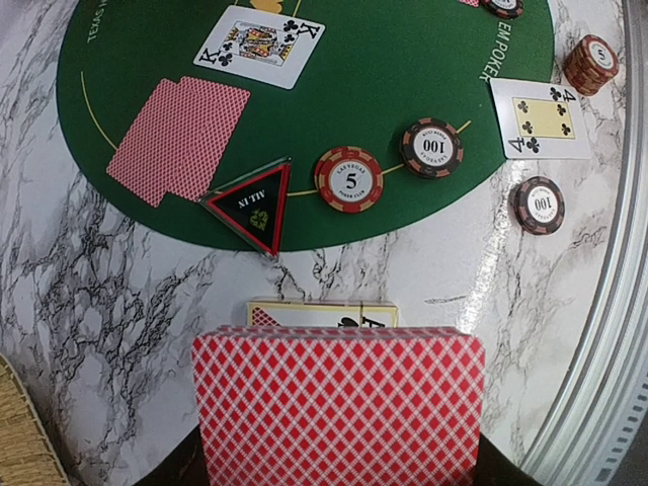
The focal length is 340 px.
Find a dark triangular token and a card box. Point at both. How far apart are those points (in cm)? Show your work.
Dark triangular token: at (253, 203), depth ~ 21.6 cm
Card box: at (322, 314), depth ~ 19.9 cm
Offset across the image ~ 8.2 cm
Depth offset = 21.6 - 19.9 = 1.7 cm
Total distance = sqrt(offset across the image**2 + depth offset**2) = sqrt(8.2**2 + 1.7**2) = 8.4 cm
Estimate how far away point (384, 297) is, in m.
0.22
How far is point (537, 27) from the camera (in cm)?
21.5
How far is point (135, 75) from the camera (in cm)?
23.0
